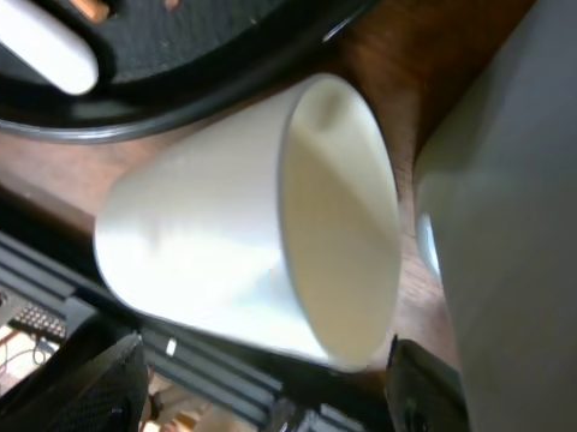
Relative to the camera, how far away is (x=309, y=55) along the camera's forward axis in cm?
10.5

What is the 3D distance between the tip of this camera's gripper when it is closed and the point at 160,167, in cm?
6.0

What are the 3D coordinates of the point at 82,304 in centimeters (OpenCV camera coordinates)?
(-11.3, 4.8, 20.7)

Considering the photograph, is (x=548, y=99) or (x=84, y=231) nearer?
(x=548, y=99)

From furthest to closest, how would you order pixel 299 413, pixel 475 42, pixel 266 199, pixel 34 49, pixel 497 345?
pixel 299 413
pixel 34 49
pixel 475 42
pixel 266 199
pixel 497 345

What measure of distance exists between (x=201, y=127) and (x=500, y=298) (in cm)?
12.0

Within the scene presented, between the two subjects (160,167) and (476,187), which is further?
(160,167)

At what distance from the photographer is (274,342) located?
91mm

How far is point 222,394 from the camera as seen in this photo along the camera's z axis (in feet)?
0.722

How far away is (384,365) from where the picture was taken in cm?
19.4

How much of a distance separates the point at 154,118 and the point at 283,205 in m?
0.075

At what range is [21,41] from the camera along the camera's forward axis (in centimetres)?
13.7

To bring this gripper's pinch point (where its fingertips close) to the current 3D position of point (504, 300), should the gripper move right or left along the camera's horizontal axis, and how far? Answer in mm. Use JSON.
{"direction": "right", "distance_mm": 35}

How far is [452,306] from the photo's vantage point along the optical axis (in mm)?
66

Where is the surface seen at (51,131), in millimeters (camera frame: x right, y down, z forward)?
(-91, -33, 144)

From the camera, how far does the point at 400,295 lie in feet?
0.546

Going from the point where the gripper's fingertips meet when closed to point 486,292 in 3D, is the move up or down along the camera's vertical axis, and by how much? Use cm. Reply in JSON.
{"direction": "up", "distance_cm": 2.3}

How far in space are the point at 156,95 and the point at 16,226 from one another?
0.137 metres

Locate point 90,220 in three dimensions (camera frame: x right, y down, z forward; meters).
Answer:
(-0.105, 0.002, 0.201)

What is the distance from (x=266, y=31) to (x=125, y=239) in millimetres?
75

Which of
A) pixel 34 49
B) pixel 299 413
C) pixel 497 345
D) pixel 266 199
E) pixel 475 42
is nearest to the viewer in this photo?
pixel 497 345

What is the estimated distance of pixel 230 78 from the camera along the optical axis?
4.64 inches

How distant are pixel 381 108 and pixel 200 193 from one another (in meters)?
0.068

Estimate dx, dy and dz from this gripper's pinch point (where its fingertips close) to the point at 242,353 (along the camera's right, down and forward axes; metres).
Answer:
(-0.019, 0.038, 0.109)

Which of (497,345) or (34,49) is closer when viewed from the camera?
(497,345)

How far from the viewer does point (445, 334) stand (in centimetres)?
17.1

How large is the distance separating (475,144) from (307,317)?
2.12 inches
